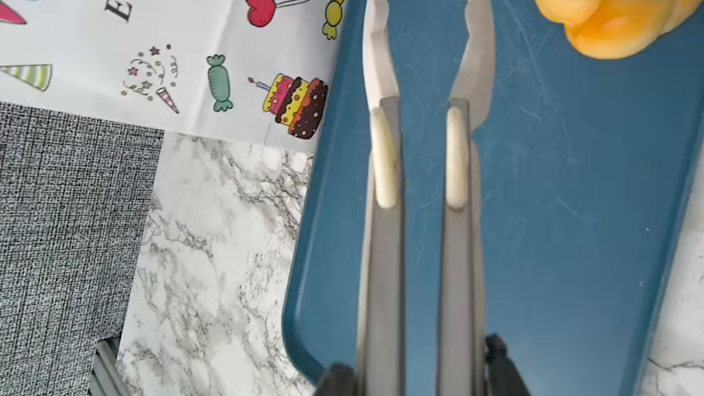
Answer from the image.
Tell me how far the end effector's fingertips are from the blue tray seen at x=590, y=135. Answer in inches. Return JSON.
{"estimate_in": 7.5}

